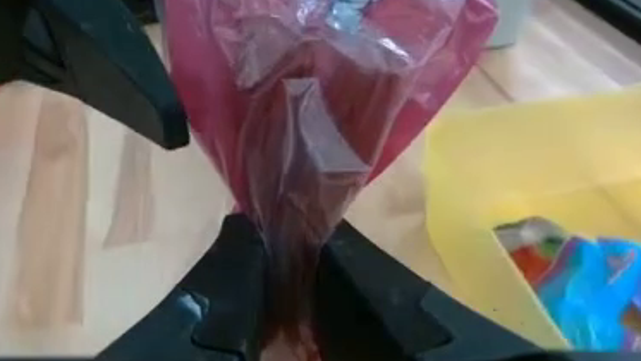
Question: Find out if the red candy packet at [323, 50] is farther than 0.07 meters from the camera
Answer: Yes.

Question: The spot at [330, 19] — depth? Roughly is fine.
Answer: 0.10 meters.

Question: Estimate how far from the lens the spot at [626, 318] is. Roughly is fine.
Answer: 0.28 meters.

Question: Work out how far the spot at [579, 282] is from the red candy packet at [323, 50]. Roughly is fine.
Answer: 0.23 meters.

